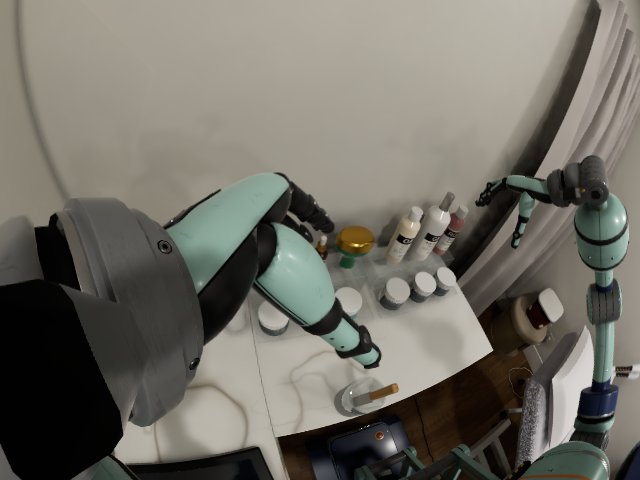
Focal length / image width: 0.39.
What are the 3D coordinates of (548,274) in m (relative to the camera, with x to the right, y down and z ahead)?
(1.750, 0.264, 1.321)

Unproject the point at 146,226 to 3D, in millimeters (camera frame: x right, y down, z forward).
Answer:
(-42, -3, 50)

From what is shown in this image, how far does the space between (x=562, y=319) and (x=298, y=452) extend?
202.3 cm

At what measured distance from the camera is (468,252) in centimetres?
98.0

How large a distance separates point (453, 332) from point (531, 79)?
731mm

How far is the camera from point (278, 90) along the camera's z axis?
1.090 ft

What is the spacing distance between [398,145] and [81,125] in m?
0.600

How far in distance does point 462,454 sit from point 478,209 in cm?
79.3

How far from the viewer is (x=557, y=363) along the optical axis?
22.78 inches

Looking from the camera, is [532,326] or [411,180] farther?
[532,326]

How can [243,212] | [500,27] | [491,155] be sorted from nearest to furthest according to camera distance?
[243,212] → [500,27] → [491,155]

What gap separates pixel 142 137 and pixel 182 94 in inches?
3.97

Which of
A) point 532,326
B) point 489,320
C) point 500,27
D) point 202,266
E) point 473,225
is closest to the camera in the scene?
point 202,266

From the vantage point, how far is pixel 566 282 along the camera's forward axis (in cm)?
115.9

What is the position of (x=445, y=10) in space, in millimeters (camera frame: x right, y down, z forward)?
(216, -396, 257)

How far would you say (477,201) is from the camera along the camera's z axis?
0.442 metres

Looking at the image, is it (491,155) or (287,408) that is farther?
(491,155)

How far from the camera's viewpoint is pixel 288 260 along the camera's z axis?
3.55 inches

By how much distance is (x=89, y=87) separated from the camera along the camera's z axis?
20.8 cm

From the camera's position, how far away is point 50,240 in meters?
0.029

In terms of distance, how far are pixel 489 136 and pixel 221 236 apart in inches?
27.22

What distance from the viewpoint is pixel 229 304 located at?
68 mm

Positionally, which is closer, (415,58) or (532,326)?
(415,58)
